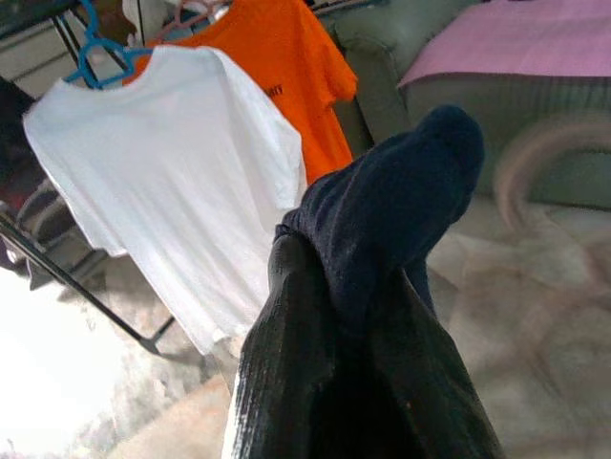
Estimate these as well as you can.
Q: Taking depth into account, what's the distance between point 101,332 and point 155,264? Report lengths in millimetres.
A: Roughly 677 mm.
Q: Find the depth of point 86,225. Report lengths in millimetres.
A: Roughly 747 mm.
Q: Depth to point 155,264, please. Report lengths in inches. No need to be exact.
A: Roughly 31 in.
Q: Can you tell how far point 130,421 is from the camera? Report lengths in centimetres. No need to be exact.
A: Roughly 99 cm.
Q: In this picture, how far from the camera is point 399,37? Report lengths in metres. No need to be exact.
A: Roughly 0.94 m.
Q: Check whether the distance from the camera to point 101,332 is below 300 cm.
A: Yes.
